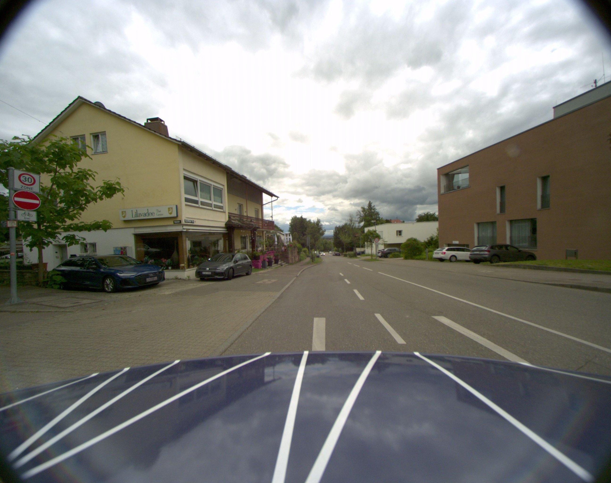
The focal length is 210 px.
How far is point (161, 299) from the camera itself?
7.47m

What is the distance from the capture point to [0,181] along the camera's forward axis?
7.70 meters

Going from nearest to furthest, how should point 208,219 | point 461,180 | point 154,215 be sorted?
point 154,215
point 208,219
point 461,180

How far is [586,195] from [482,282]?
13.1m

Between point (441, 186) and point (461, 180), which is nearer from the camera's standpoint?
point (461, 180)

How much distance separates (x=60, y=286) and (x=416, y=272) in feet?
60.6

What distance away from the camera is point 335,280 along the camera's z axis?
37.4ft

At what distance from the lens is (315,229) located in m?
30.3

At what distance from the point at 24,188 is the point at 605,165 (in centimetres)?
2869

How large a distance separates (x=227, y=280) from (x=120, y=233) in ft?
22.2

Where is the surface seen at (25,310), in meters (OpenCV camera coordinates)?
(-8.02, 1.90, 6.11)

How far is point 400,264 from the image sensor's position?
21.1 metres

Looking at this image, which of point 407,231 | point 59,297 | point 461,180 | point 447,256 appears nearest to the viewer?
point 59,297

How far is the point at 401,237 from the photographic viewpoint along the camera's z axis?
163ft

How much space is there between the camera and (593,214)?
14205 millimetres

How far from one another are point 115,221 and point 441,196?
104 feet

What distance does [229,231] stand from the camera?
15.4m

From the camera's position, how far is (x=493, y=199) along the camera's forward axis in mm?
20562

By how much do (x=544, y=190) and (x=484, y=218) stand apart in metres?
4.93

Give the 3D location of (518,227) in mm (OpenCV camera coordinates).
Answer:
(18955, -1486, 19158)

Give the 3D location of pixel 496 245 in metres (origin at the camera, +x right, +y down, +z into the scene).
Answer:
(18.51, 0.12, 20.92)

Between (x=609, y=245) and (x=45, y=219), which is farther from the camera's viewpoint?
(x=609, y=245)

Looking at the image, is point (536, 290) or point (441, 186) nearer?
point (536, 290)
